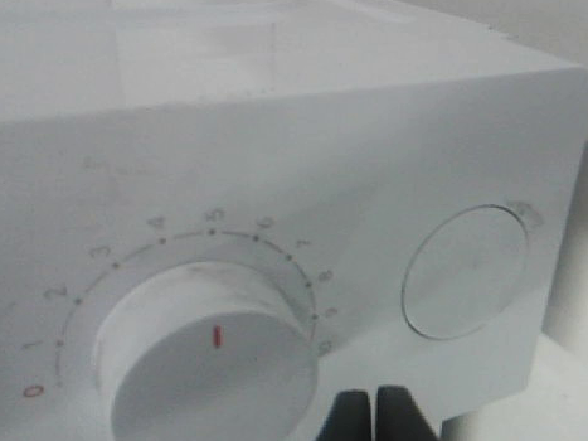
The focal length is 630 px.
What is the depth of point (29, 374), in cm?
10.4
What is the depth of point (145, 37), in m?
0.134
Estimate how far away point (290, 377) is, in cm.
11.0
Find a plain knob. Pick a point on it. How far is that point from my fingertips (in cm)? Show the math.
Where the fingertips would meet: pixel (359, 435), depth ≈ 12.0 cm
Plain knob: pixel (215, 383), depth ≈ 10.4 cm
Ahead = object depth - fingertip depth = 10.4 - 12.0 = -1.6 cm
Right of the fingertips ≈ -2.4 cm
Down from the fingertips ≈ -1.3 cm
Distance = √(ahead² + right² + down²) = √((-1.6)² + (-2.4)² + (-1.3)²) = 3.2 cm
